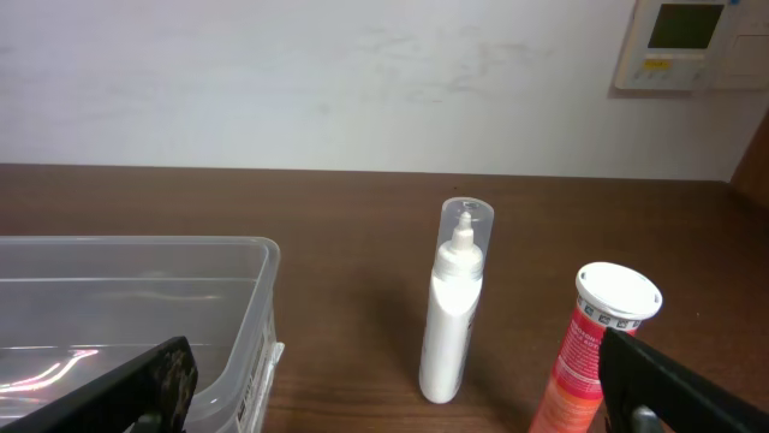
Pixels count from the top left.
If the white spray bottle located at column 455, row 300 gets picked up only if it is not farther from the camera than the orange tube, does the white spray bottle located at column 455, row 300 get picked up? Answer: no
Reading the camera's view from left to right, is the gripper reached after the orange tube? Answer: no
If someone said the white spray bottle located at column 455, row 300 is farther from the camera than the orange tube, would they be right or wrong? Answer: right
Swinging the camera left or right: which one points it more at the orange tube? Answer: right
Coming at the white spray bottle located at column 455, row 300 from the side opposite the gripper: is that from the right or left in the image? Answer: right
